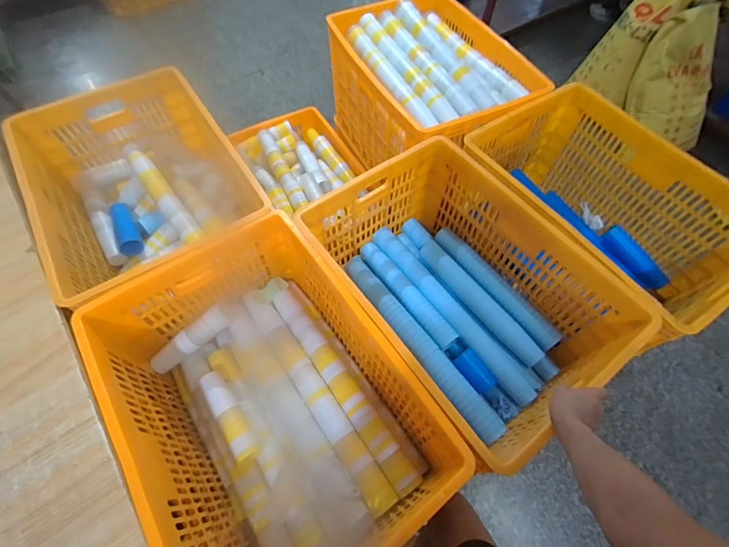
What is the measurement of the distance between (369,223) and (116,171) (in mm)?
808

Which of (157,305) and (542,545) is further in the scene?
(542,545)

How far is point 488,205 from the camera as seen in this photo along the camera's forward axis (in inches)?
37.21

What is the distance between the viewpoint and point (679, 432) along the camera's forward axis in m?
1.493

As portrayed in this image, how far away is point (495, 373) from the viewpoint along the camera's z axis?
3.027 feet

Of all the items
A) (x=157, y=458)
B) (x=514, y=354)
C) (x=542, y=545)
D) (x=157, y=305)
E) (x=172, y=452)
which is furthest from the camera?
(x=542, y=545)

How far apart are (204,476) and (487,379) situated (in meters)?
0.699

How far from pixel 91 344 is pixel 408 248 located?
30.76 inches

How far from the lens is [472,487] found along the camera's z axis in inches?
50.28

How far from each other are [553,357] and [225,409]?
890 millimetres

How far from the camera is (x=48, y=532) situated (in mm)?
523

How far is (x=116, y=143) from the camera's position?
1.111m

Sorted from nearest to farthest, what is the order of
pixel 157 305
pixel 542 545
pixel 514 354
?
pixel 157 305
pixel 514 354
pixel 542 545

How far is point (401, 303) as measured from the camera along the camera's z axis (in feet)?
3.179

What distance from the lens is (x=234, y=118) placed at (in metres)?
2.026

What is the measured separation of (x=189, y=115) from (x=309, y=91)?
1.207 meters

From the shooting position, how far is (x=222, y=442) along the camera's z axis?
0.826 meters

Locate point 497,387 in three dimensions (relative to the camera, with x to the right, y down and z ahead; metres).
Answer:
(0.333, 0.286, 0.921)

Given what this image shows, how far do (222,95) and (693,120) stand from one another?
2464mm

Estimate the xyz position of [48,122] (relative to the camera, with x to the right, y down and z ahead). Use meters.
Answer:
(-0.855, -0.408, 0.992)

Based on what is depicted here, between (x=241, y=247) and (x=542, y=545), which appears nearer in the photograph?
(x=241, y=247)

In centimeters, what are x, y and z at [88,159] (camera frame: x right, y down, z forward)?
(-82.0, -33.8, 109.0)
